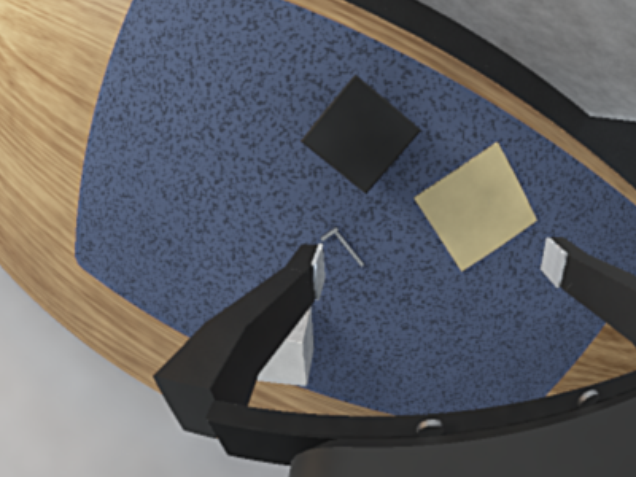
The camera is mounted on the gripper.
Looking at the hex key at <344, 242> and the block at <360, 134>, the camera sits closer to the block.
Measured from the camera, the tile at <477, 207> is 26 cm away.
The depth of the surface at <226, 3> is 23 cm.
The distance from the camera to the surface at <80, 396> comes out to 48 cm.
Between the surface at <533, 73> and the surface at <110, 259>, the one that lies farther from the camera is the surface at <533, 73>.
